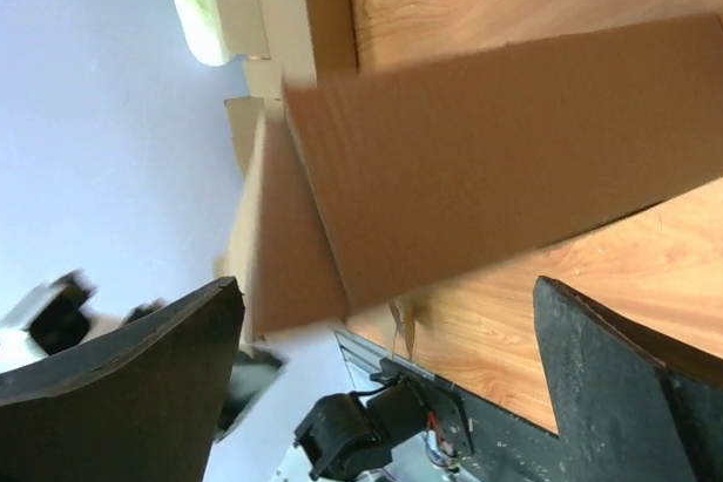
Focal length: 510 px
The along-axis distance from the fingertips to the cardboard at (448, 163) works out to 2.3 centimetres.
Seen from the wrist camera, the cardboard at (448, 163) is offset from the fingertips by 2.3 centimetres right.
